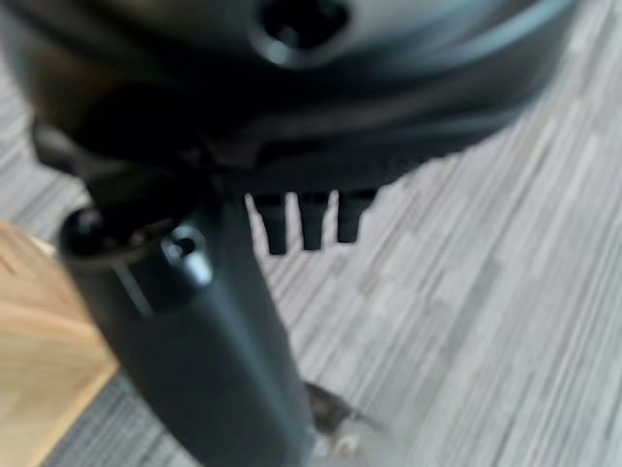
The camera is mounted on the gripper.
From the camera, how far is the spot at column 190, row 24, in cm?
about 4.0 centimeters
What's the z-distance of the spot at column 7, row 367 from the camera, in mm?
about 311 millimeters
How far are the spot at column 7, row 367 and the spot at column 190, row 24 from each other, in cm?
about 44.4 centimeters
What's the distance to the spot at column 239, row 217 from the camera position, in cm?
about 6.7 centimeters
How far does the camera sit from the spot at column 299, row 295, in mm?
about 555 millimeters
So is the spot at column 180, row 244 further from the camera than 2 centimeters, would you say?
yes
